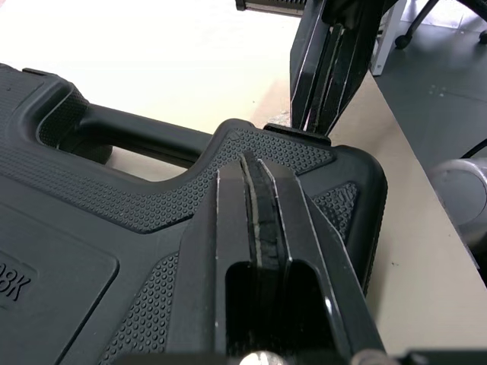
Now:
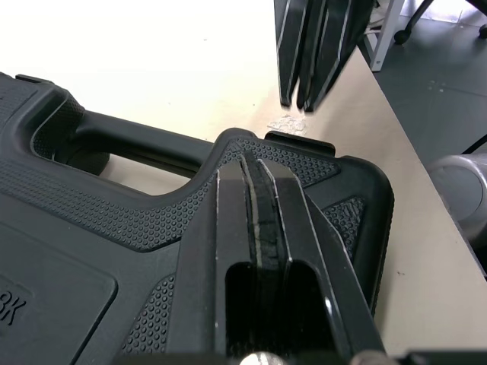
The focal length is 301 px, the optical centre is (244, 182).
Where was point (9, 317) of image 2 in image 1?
[14, 293]
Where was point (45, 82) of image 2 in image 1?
[51, 75]
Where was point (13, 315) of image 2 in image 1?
[18, 291]
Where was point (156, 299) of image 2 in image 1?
[156, 277]
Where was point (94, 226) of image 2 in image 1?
[97, 212]
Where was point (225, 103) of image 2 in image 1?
[226, 99]
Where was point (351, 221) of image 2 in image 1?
[345, 205]
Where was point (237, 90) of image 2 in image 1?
[238, 87]
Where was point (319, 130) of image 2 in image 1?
hidden
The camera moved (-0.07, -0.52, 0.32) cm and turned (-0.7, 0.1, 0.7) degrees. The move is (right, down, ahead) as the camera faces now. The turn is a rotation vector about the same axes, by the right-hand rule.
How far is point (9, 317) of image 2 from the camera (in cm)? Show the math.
Match in image 1: (14, 293)
Lens distortion: small
Without the rotation = (14, 293) rotated by (0.7, -0.1, -0.7) degrees = (16, 292)
Shift in y = 292 - 317 = -25 px
Pixels from centre = 292 - 182 = 110 px
Depth = (focal length × move down - pixels from centre × move ahead) / shift = (301 × (-0.52) - 110 × 0.32) / (-25) = (-156.52 - 35.2) / (-25) = -191.72 / (-25) = 7.7 cm
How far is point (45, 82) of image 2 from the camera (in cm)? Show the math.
Match in image 1: (51, 75)
Lens distortion: small
Without the rotation = (51, 75) rotated by (0.7, -0.1, -0.7) degrees = (48, 73)
Shift in y = 73 - 82 = -9 px, too small to triangulate
Depth ≈ 13.5 cm
